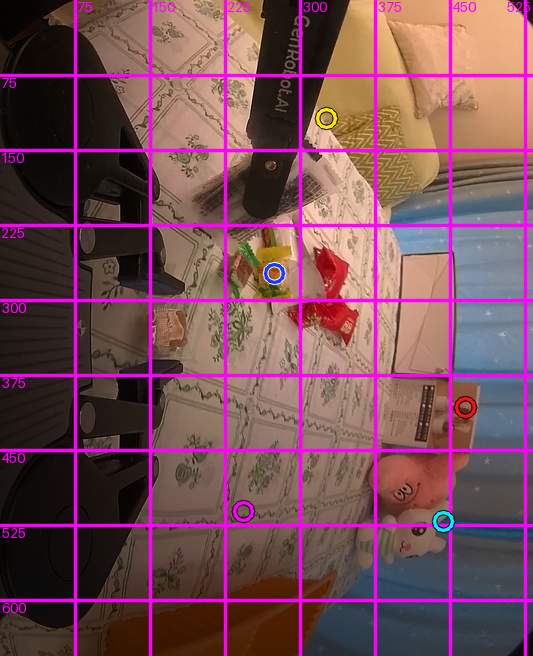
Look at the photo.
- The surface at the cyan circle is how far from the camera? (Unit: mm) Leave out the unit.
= 521
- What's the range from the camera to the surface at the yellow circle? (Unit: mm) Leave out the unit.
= 1035
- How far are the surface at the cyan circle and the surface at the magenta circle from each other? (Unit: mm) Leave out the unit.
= 635
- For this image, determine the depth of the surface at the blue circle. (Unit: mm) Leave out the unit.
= 238
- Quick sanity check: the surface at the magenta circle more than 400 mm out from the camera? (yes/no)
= no
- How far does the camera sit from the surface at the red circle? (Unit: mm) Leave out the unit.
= 450
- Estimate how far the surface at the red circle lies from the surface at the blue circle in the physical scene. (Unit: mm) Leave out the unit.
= 476
